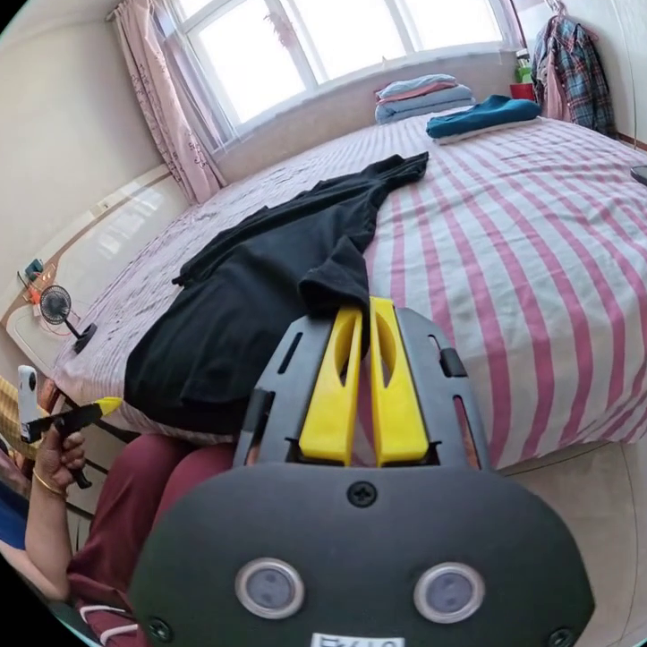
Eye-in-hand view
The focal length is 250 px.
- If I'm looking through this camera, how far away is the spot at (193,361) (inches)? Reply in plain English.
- Measured from the camera, the spot at (193,361) is 15.2 in away.
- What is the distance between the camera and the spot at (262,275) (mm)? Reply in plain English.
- The distance between the lens and the spot at (262,275) is 464 mm.
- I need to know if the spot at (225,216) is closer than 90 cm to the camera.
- no
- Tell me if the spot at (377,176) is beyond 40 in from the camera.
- no
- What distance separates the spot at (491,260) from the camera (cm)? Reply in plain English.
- The spot at (491,260) is at a depth of 23.2 cm.
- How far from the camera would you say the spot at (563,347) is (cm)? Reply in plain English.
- The camera sees the spot at (563,347) at a depth of 15.8 cm.
